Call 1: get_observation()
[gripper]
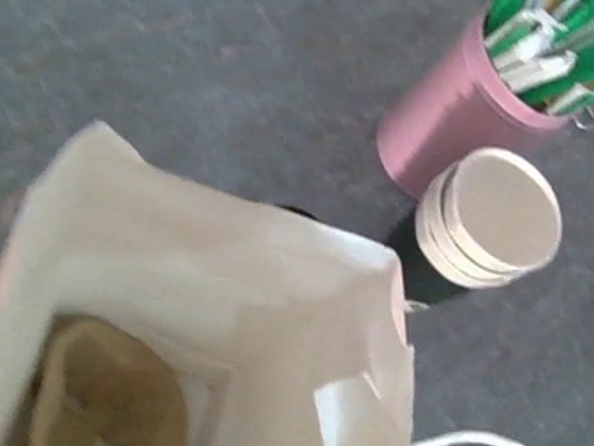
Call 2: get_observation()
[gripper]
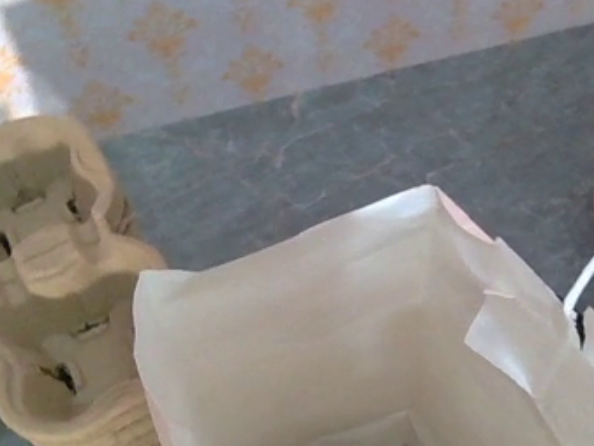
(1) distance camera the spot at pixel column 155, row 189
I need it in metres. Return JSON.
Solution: {"result_m": 0.634}
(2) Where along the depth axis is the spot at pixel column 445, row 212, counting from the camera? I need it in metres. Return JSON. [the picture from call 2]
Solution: {"result_m": 0.247}
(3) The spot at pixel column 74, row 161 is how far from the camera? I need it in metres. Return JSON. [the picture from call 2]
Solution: {"result_m": 0.442}
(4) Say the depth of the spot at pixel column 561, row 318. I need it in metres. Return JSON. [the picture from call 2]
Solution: {"result_m": 0.217}
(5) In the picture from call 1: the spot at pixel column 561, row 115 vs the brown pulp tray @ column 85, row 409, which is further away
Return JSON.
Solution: {"result": "spot at pixel column 561, row 115"}
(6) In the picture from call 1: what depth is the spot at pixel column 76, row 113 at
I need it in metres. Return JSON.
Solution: {"result_m": 0.518}
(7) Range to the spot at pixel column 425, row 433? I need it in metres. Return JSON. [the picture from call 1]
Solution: {"result_m": 0.519}
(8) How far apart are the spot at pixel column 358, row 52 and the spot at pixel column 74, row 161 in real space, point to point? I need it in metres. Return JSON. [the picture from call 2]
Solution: {"result_m": 0.346}
